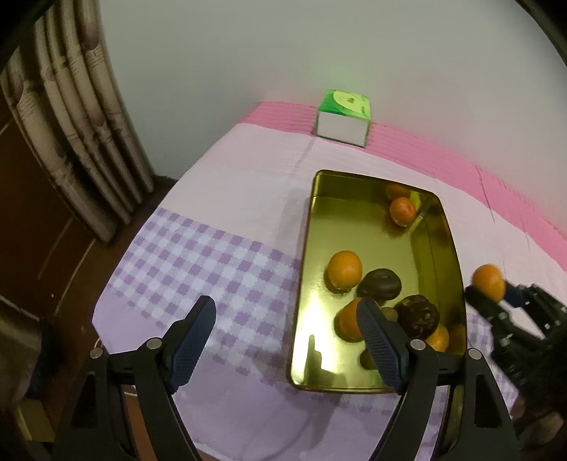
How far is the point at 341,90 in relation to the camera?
1.324 ft

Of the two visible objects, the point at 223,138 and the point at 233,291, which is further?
the point at 223,138

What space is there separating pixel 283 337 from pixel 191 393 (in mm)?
112

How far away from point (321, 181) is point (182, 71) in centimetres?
57.1

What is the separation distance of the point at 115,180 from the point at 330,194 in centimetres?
93.6

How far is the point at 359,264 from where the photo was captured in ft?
0.693

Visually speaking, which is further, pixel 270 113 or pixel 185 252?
pixel 270 113

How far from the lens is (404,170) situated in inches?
13.54

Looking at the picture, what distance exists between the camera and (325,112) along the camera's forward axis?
0.344 metres

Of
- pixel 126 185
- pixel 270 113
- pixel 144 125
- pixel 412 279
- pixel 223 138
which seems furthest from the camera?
pixel 126 185

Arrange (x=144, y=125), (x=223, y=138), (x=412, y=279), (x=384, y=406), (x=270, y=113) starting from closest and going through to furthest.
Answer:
(x=384, y=406)
(x=412, y=279)
(x=223, y=138)
(x=270, y=113)
(x=144, y=125)

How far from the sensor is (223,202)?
0.290 m

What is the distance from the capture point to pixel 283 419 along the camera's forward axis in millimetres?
147

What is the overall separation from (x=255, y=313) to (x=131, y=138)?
3.195 feet

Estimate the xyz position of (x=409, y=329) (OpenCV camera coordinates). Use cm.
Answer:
(11.9, 9.1, 16.6)

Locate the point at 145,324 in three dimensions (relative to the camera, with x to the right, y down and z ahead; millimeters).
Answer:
(-154, 103, 193)

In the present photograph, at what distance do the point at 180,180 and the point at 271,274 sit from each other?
21.6cm

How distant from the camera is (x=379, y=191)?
0.267 meters

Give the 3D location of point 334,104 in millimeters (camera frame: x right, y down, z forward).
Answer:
(92, -231, 349)

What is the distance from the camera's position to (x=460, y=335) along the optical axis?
0.148 m

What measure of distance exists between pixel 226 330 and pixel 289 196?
7.38 inches

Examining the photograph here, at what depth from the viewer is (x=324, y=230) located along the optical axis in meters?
0.263

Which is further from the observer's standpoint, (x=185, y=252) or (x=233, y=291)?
(x=185, y=252)
